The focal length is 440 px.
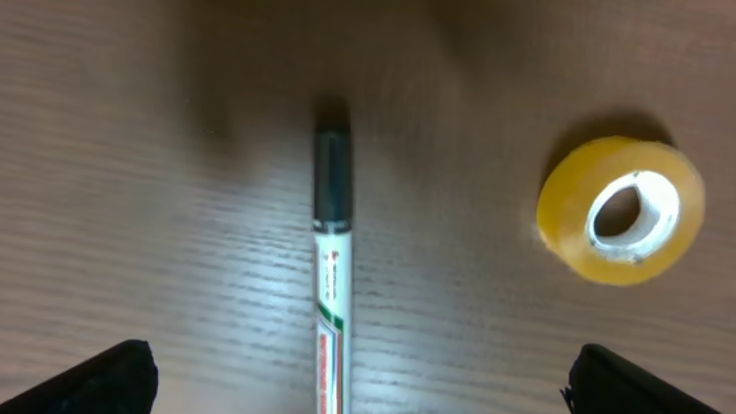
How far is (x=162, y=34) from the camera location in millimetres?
148

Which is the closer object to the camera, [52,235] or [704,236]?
[52,235]

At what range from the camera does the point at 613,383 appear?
0.265 ft

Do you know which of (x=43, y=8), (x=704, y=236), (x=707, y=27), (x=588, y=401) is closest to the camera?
(x=588, y=401)

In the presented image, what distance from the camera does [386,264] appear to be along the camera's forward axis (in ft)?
0.582

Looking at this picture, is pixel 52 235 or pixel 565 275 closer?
pixel 52 235

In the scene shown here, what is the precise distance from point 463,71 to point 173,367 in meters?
0.168

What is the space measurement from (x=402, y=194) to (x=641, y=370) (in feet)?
0.338

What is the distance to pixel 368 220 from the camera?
17.2 centimetres

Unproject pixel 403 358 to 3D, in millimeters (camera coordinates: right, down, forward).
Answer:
(15, 66, 190)

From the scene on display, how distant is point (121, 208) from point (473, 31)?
146 mm

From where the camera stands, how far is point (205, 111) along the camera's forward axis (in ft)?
0.511

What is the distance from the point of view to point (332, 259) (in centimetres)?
15.8

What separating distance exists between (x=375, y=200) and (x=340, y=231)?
0.86 inches

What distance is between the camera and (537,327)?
19.2cm

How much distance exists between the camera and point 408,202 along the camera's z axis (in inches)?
6.75

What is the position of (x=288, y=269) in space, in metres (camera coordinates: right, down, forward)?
(-0.032, 0.025, 0.174)

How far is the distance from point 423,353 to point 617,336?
3.51 inches

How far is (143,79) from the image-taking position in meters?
0.151

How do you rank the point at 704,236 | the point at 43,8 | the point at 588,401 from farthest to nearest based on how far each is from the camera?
the point at 704,236 > the point at 43,8 > the point at 588,401

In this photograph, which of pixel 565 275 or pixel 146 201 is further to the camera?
pixel 565 275

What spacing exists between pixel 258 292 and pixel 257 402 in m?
0.053

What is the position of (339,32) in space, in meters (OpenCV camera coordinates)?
(-0.010, -0.061, 0.153)
